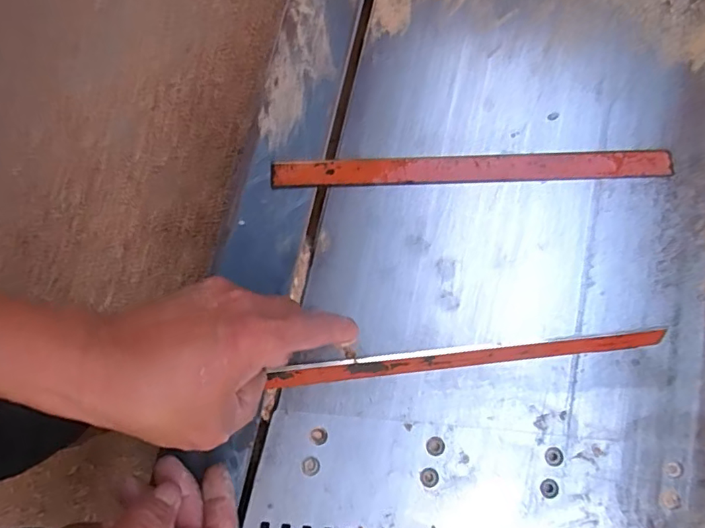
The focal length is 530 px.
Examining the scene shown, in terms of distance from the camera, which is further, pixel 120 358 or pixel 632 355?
pixel 632 355

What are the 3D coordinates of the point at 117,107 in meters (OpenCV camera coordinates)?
(-0.592, -0.394, 1.323)

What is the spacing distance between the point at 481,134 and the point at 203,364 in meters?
0.273

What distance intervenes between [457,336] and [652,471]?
0.513ft

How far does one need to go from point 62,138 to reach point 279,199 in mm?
1147

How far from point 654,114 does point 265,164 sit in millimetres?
306

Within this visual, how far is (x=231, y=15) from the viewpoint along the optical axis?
138.1cm

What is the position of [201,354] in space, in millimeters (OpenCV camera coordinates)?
(-77, 46, 268)

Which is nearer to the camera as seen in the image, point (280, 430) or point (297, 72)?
point (280, 430)

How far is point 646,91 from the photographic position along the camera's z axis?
0.415 metres

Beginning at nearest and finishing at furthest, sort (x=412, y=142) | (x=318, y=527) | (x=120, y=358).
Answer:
(x=120, y=358) → (x=318, y=527) → (x=412, y=142)

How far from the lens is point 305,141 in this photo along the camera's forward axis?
1.339 feet

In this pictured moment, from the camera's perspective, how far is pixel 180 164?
1281 millimetres

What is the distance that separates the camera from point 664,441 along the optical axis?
35.7 centimetres

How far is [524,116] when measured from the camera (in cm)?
41.3

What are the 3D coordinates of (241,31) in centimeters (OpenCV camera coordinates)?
(-28.6, -60.1, 135.5)

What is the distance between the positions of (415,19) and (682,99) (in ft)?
0.725

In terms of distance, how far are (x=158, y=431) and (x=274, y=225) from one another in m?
0.176

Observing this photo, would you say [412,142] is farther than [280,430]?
Yes

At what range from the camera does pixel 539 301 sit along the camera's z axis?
1.246 ft

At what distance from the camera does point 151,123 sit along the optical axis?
131.4 centimetres

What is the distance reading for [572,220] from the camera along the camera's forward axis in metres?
0.394

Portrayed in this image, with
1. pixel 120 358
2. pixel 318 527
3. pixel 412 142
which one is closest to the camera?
pixel 120 358
